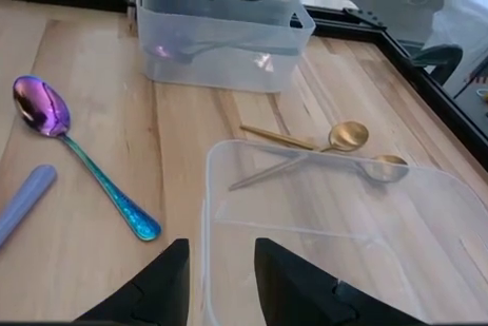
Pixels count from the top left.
1. If the wrist rolled 180 degrees so the camera is upside down, would the lavender handle seen at (41, 178) show up to the left or right of the teal handle seen at (144, 226)?
right
2. Does nudging the lavender handle seen at (41, 178) on its left side, as the camera sees it, move it farther or closer, relative to the teal handle seen at (144, 226)?
closer
